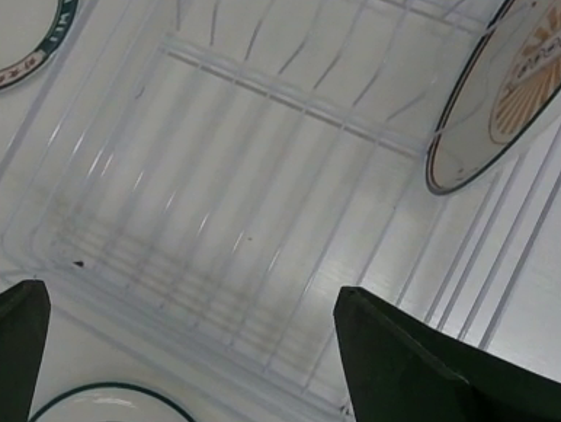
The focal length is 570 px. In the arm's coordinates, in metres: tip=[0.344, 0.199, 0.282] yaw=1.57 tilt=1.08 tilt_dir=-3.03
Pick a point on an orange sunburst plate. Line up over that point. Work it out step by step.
Orange sunburst plate: pixel (544, 44)
Spot straight below the gripper: (270, 327)
Error right in the picture ≈ 0.168 m
Error up in the picture ≈ 0.153 m
Picture right, in the arm's axes = (cos(yaw), sin(yaw)) = (cos(1.57), sin(1.57)) = (0.001, 1.000)
Picture up, in the arm's axes = (-sin(yaw), cos(yaw)) = (-1.000, 0.001)
Move = error right × picture right + error up × picture up = 0.168 × (0.001, 1.000) + 0.153 × (-1.000, 0.001) = (-0.153, 0.168) m
Target = tip + move = (0.344, 0.199) + (-0.153, 0.168) = (0.191, 0.367) m
Length of the move = √((-0.153)² + 0.168²) = 0.227 m
Lined up to begin with (within 0.02 m)? 0.227 ≥ 0.02, so no
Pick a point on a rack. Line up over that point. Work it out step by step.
Rack: pixel (275, 82)
Spot straight below the gripper: (270, 327)
Error right in the picture ≈ 0.010 m
Error up in the picture ≈ 0.194 m
Picture right, in the arm's axes = (cos(yaw), sin(yaw)) = (cos(1.57), sin(1.57)) = (0.001, 1.000)
Picture up, in the arm's axes = (-sin(yaw), cos(yaw)) = (-1.000, 0.001)
Move = error right × picture right + error up × picture up = 0.010 × (0.001, 1.000) + 0.194 × (-1.000, 0.001) = (-0.194, 0.010) m
Target = tip + move = (0.344, 0.199) + (-0.194, 0.010) = (0.150, 0.209) m
Length of the move = √((-0.194)² + 0.010²) = 0.194 m
Lined up to begin with (within 0.02 m)? 0.194 ≥ 0.02, so no
